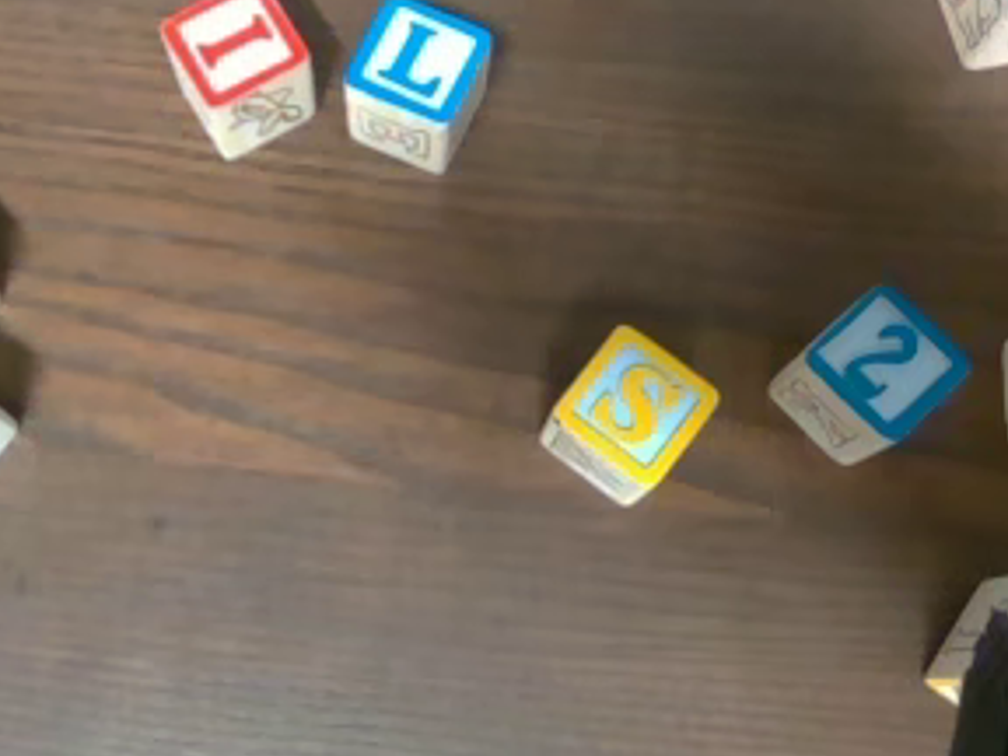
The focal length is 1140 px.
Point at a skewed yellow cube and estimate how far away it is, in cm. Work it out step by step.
Pixel: (631, 414)
Edges: (577, 377), (677, 454)
Span in pixels = sqrt((677 - 577)**2 + (454 - 377)**2) = 126 px
Real span ~ 2.9 cm
Depth = focal length * real span / span in pixels = 1140 * 2.9 / 126 = 26.2 cm
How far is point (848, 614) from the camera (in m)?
0.29
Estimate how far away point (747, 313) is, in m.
0.31
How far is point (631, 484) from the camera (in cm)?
26.9
